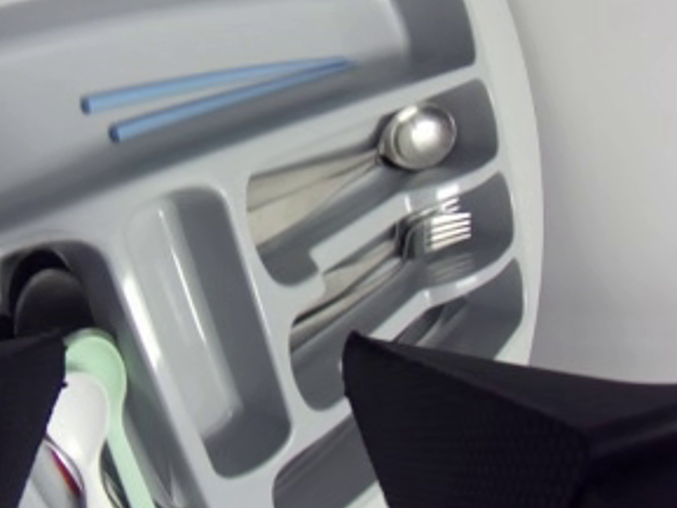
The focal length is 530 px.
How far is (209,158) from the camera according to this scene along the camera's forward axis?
0.624 feet

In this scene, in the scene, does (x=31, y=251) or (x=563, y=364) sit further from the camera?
(x=563, y=364)

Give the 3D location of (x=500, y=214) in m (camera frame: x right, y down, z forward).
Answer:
(0.119, -0.027, 0.375)

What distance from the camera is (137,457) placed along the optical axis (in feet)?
0.657

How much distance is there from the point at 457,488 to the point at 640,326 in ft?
2.356

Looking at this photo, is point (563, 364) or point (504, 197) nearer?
point (504, 197)

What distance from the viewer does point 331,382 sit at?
0.857 feet

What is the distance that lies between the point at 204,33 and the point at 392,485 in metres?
0.220

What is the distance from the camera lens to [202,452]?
19.7cm

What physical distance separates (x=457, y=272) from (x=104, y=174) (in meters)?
0.240

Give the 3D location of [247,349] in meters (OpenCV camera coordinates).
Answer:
(-0.038, 0.041, 0.223)

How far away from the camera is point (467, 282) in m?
0.348

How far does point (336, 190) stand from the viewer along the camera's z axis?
301 millimetres

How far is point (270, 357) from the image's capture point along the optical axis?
0.713 ft

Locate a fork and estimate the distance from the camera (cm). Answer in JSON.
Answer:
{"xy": [408, 237], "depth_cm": 35.9}

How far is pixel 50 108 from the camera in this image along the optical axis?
0.596 feet

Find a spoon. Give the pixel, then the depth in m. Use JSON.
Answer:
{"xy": [385, 143], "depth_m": 0.334}

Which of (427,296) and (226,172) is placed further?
(427,296)

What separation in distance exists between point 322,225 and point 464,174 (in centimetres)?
10.6
